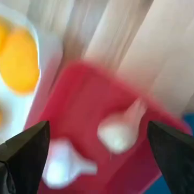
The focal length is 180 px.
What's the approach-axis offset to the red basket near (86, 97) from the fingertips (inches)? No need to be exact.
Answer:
5 in
